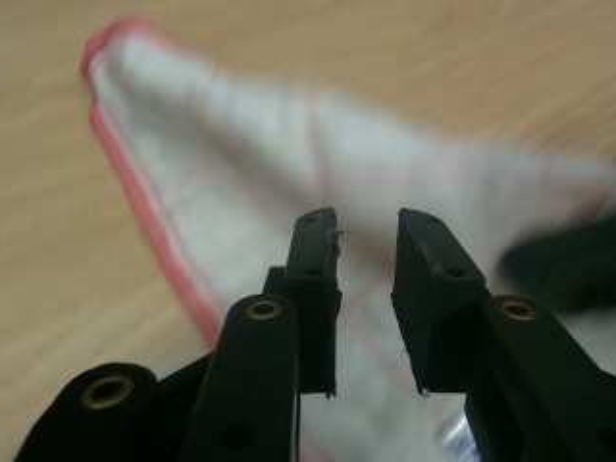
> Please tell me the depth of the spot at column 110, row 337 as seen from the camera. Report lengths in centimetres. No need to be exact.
In camera coordinates, the spot at column 110, row 337 has a depth of 17 cm.
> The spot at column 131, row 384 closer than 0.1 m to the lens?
yes
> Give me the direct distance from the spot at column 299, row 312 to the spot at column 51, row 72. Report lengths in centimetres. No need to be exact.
The real-world distance between the spot at column 299, row 312 and the spot at column 51, row 72 is approximately 26 cm.
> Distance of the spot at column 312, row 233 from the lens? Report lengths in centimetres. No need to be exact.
Measured from the camera, the spot at column 312, row 233 is 9 cm away.
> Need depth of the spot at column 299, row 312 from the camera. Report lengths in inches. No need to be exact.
The spot at column 299, row 312 is at a depth of 3 in.
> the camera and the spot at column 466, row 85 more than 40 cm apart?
no
